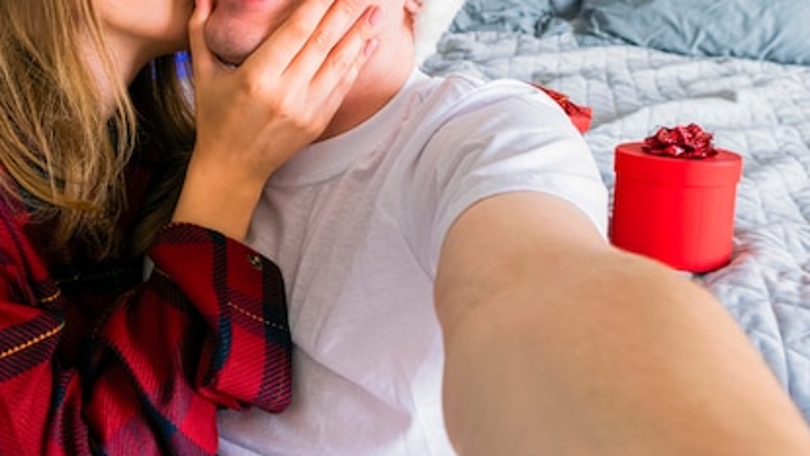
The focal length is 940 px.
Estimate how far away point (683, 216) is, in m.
1.376
